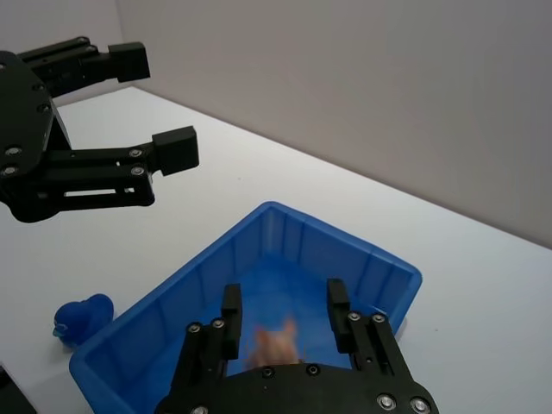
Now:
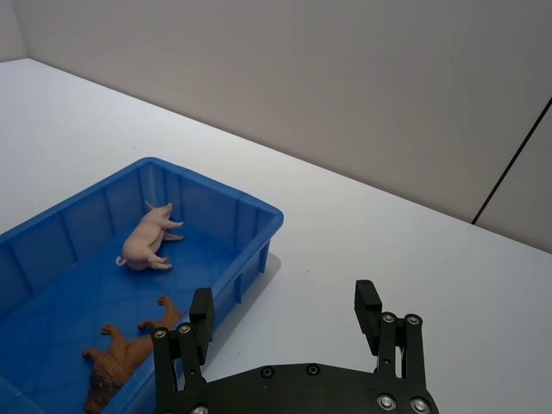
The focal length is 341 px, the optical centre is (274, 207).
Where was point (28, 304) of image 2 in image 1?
[165, 355]
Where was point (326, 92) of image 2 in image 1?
[445, 126]
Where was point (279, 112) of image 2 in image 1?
[387, 144]
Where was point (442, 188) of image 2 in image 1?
out of view
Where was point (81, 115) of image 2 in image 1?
hidden
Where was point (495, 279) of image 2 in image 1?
out of view
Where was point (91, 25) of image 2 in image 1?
[194, 56]
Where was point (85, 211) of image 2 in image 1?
[217, 262]
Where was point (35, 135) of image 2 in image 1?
hidden
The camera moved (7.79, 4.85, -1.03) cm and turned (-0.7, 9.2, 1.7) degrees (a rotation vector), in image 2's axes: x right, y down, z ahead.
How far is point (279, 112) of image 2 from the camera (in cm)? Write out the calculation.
Match in image 1: (387, 144)
Lens distortion: small
With the camera's turn undone = (387, 144) rotated by (0.7, -9.2, -1.7) degrees = (327, 140)
Disparity in x = 327 - 279 = 48 px
Pixels from centre = 327 - 274 = 53 px
Depth = (focal length × move right - pixels from centre × move ahead) / disparity = (341 × 7.79 - 53 × (-1.03)) / 48 = (2656.39 - (-54.59)) / 48 = 2710.98 / 48 = 56.5 cm
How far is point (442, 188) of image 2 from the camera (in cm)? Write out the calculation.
Match in image 1: out of view, so can't triangulate
Estimated depth ≈ 49.5 cm
